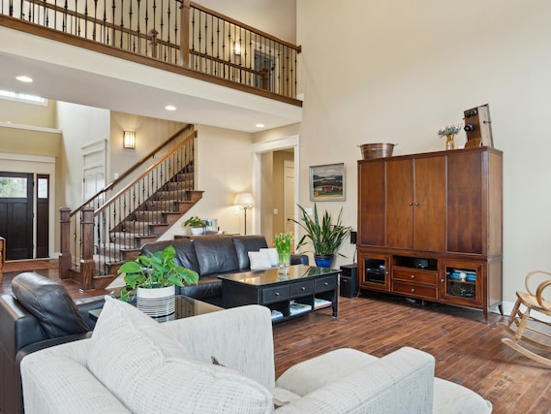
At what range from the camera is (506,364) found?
2.97m

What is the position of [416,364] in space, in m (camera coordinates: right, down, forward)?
(0.46, 0.51, 1.21)

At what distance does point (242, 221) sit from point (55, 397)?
22.2ft

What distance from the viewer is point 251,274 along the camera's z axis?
4092mm

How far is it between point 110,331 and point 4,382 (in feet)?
4.65

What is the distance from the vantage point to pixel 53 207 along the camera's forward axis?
9598 mm

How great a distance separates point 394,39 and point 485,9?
123cm

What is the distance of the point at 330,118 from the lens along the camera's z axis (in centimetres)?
634

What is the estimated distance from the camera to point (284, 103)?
6.45 m

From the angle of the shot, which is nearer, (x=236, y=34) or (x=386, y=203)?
(x=386, y=203)

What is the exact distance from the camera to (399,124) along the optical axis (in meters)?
5.44

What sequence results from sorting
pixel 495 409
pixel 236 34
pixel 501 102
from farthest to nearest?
pixel 236 34
pixel 501 102
pixel 495 409

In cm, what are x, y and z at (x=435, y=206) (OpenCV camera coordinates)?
(190, -1, 448)

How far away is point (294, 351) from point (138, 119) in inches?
247

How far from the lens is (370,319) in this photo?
4.20m

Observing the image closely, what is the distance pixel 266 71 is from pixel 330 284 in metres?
4.78

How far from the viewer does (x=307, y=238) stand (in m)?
6.72

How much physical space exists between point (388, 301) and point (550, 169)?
2.44m

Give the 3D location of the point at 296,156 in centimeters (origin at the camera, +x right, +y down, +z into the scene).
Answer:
(39, -92, 688)

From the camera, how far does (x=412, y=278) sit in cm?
471

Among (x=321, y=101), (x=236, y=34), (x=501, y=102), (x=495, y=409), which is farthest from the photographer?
(x=236, y=34)

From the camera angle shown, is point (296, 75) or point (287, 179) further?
point (287, 179)

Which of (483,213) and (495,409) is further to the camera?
(483,213)
